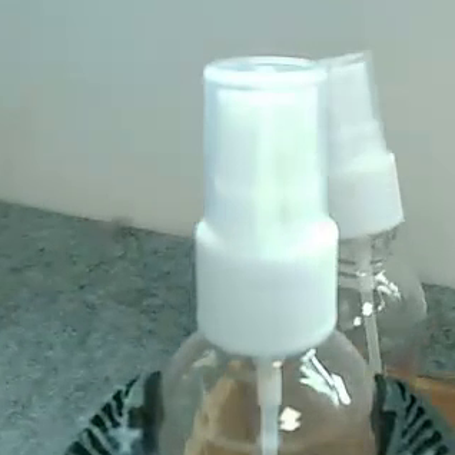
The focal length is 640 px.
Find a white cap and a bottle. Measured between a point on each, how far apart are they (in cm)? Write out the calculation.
White cap: at (365, 199), depth: about 15.3 cm
Bottle: at (266, 447), depth: about 10.9 cm
Difference across the image: about 5.1 cm
Depth difference = 15.3 - 10.9 = 4.4 cm
Total distance = sqrt(difference across the image^2 + depth difference^2) = sqrt(5.1^2 + 4.4^2) = 6.7 cm
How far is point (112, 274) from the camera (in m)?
0.339
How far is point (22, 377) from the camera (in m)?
0.271
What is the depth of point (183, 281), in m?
0.336
